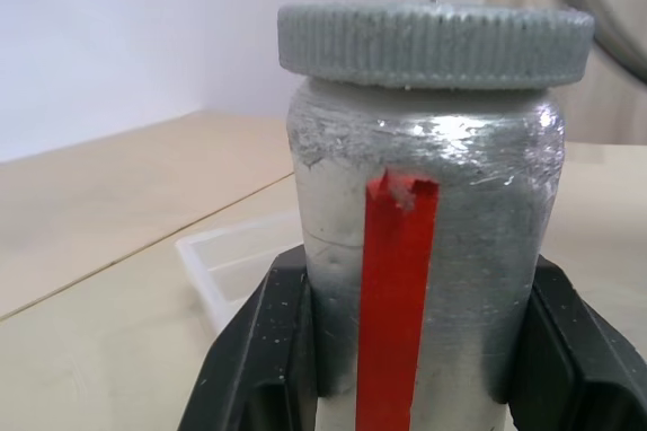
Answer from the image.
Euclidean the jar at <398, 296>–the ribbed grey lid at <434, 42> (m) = 0.03
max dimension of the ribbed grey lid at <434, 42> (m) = 0.05
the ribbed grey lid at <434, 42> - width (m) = 0.01
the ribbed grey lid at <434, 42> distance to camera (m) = 0.05
